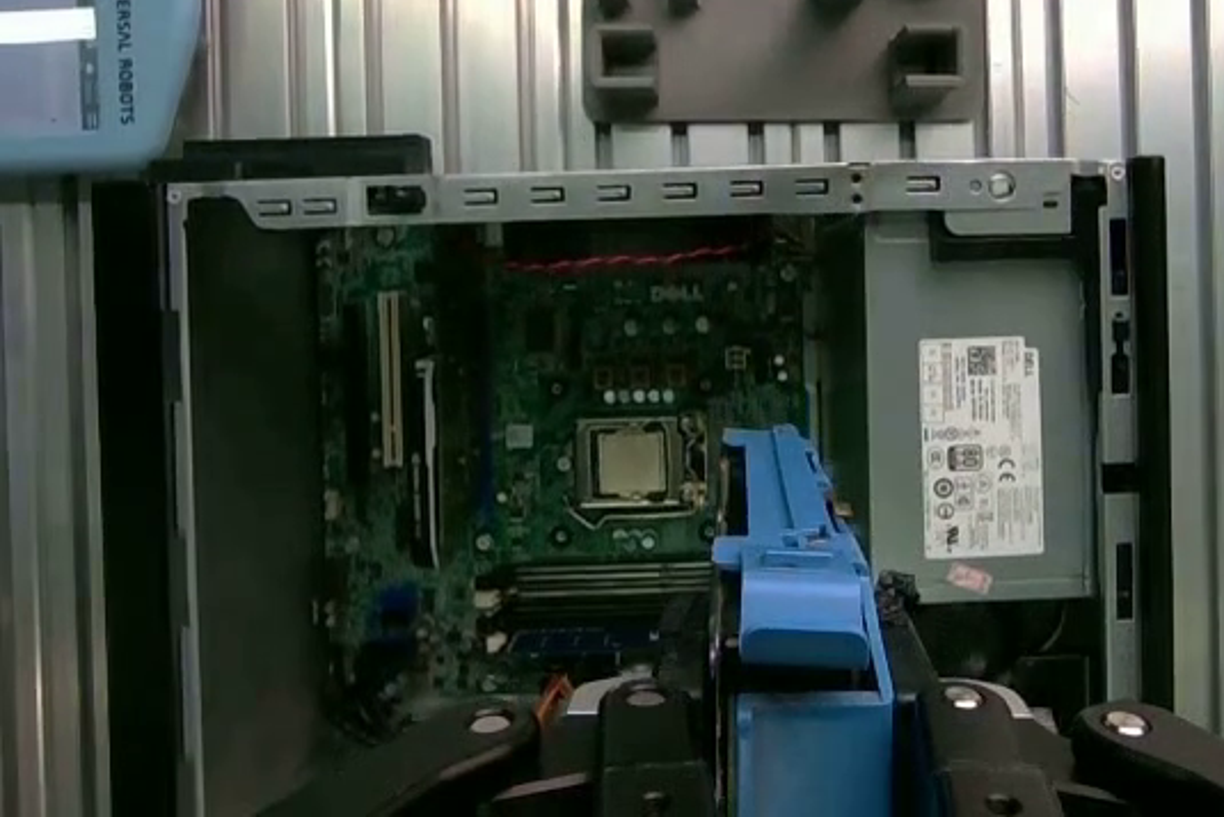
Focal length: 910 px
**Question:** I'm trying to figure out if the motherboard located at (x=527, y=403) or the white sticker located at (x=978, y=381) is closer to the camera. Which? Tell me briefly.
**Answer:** Should be the white sticker.

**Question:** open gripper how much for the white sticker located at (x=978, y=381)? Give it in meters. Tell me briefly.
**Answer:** About 0.041 meters, judging by the image.

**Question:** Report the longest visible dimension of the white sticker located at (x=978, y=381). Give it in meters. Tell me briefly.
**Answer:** Roughly 0.077 meters at its longest.

